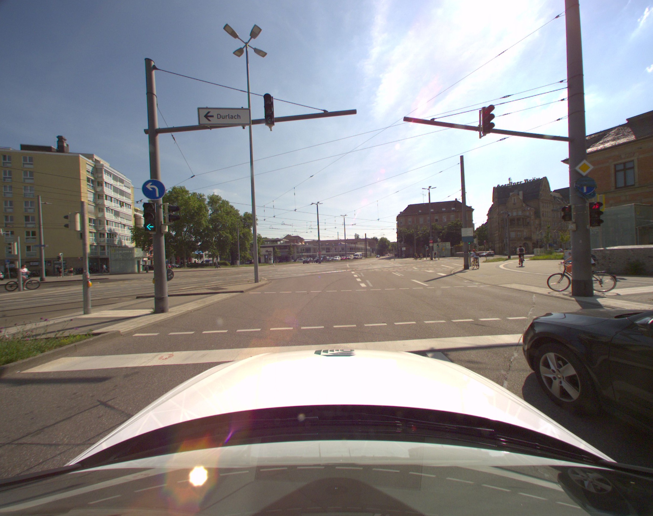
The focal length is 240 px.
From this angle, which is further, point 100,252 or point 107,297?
point 100,252

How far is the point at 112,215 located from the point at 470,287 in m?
71.1

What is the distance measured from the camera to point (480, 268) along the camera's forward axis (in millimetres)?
21446

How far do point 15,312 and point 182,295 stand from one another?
498 cm

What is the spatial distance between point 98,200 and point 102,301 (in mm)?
58392

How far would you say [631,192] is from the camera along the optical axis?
23.0 m

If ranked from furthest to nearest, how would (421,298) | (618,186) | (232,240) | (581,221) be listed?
(232,240) > (618,186) > (581,221) > (421,298)

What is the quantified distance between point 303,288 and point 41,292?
1689cm

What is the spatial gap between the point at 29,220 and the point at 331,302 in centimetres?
6783

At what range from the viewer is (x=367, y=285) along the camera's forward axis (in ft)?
43.7

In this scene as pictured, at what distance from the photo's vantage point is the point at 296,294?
10409 millimetres

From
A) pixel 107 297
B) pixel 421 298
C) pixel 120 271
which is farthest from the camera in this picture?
pixel 120 271

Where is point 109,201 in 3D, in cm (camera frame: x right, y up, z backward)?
(-4900, 1211, -5406)

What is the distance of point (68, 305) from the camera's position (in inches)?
381

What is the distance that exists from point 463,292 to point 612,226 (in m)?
17.7

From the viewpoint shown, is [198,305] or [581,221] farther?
[581,221]

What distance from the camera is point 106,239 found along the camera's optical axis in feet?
172

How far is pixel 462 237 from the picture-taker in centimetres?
2237

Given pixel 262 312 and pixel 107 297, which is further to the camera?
pixel 107 297

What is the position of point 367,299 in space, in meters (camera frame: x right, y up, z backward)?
(1.31, -1.52, -8.80)

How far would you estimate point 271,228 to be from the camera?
98.9 feet

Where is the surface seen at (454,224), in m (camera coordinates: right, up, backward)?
(38.27, 9.93, -76.04)

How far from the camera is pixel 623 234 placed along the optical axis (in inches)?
693
